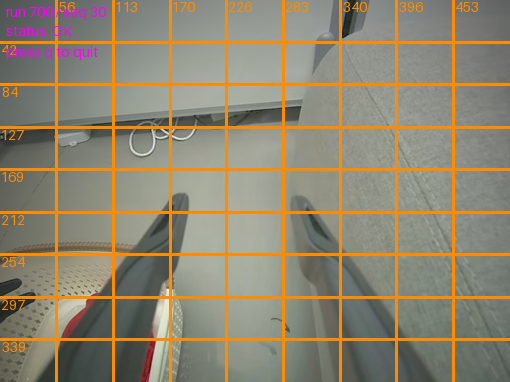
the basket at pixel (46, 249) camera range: 341 mm
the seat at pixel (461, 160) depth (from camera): 160 mm
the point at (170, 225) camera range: 87 mm
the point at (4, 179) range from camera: 652 mm
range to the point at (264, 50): 586 mm
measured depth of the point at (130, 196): 599 mm
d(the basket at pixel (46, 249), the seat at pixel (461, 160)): 467 mm
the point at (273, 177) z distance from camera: 621 mm
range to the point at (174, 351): 331 mm
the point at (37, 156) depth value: 706 mm
